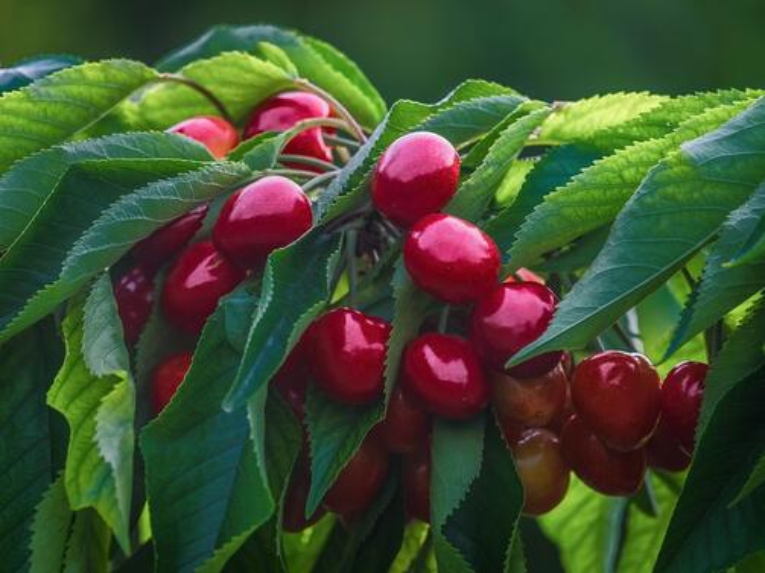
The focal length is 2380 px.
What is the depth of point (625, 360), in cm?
55.2
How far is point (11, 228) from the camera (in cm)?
56.4
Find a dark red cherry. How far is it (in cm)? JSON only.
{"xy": [262, 221], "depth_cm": 54.7}
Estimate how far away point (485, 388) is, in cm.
54.4
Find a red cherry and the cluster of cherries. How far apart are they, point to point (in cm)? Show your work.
Red cherry: pixel (618, 397), depth ≈ 54.0 cm
Cluster of cherries: pixel (435, 367), depth ≈ 53.2 cm
Gap in the image plane ≈ 4.2 cm
Depth gap = 54.0 - 53.2 = 0.8 cm
Total distance = sqrt(gap in the image plane^2 + depth gap^2) = sqrt(4.2^2 + 0.8^2) = 4.3 cm
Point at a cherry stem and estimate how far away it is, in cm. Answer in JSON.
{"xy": [198, 90], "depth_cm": 65.5}
